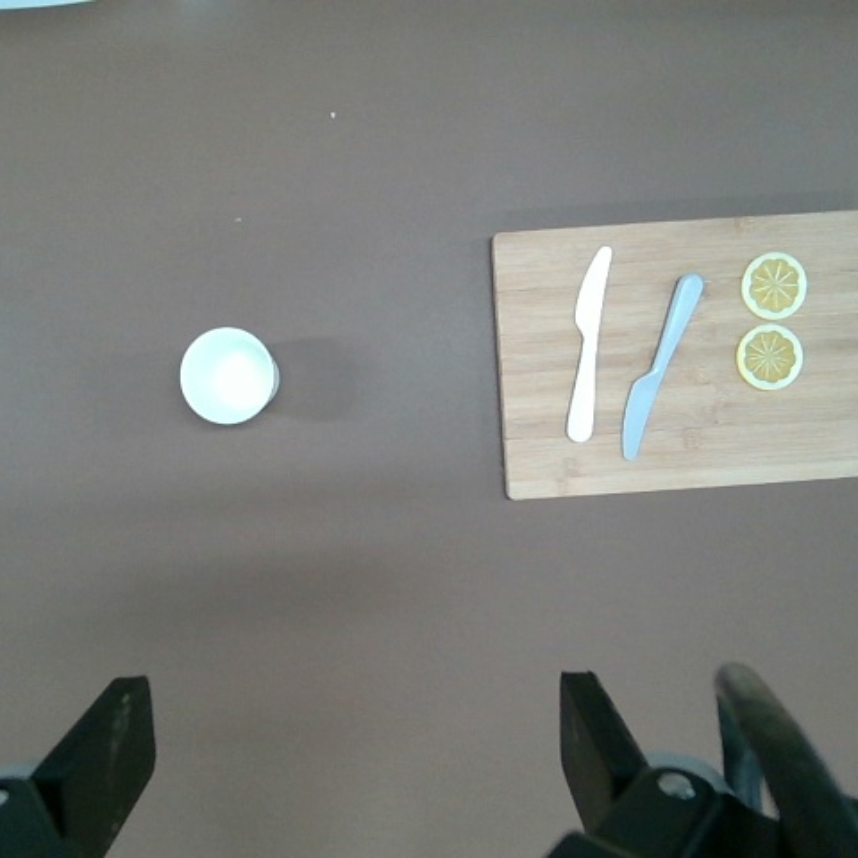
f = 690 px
Which is physically smaller: the cup, or the cutting board @ (715,429)?
a: the cutting board
b: the cup
b

If the camera stays put, does the cutting board @ (715,429) need to go right or left to end up horizontally centred?
a: left
b: right
a

Is the cup to the right of the cutting board @ (715,429) or to the left of it, in the image?
a: right
b: left
b

